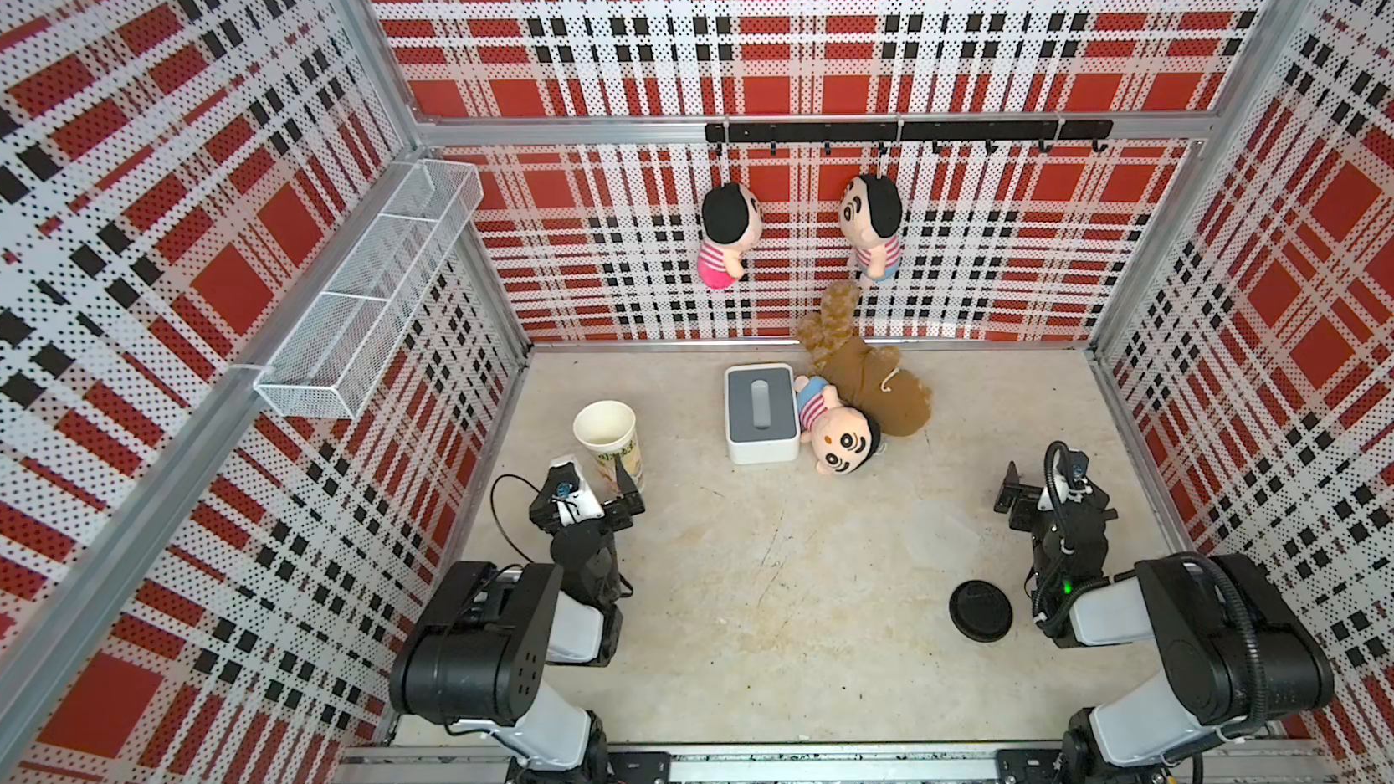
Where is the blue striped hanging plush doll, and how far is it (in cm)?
(870, 209), 93.4 cm
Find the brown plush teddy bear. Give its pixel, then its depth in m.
(864, 374), 1.035 m
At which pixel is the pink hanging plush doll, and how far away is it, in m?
(730, 217), 0.959 m
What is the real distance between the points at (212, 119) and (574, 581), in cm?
59.1
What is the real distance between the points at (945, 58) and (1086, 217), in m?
0.401
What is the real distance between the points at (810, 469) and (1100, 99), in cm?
71.5
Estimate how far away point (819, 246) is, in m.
1.121
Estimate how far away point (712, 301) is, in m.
1.230
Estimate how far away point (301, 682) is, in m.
0.714
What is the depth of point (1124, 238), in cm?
109.4
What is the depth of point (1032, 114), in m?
0.923
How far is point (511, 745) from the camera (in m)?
0.544
